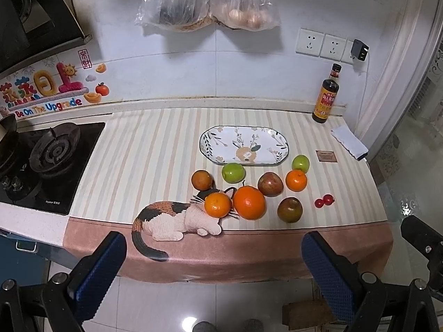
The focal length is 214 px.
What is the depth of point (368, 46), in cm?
50.7
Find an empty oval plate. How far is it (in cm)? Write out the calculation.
Position in the image: (211, 143)
Edge pixels: (199, 144), (289, 146)
Size in the image = √((289 - 199)² + (146 - 144)²) = 90 px
Real size ≈ 27.9 cm
Distance from the camera = focal length · real size / size in the image = 214 · 27.9 / 90 = 66.3 cm
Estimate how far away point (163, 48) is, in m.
0.590
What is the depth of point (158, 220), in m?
0.522
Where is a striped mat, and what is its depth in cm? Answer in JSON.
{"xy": [149, 150], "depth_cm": 66.3}
